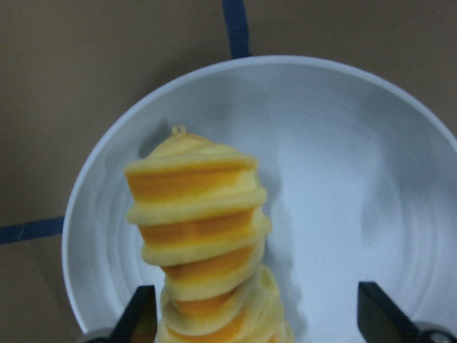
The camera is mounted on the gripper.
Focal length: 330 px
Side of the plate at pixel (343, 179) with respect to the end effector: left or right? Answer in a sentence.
I'm going with right.
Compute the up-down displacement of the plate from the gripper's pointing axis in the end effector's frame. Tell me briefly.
Approximately 5.4 cm up.
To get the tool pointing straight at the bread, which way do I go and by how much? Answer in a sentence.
The offset is 2.3 cm left and 3.7 cm up.
